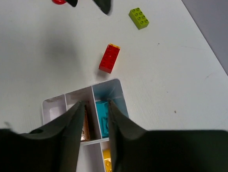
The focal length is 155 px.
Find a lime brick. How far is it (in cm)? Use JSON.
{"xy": [139, 18], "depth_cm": 46.7}
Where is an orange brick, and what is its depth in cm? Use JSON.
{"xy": [86, 127], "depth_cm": 33.6}
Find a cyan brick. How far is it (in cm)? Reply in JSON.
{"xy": [103, 117], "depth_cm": 28.9}
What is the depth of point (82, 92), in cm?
30.3
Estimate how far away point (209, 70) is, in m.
0.461
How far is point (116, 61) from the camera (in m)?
0.430
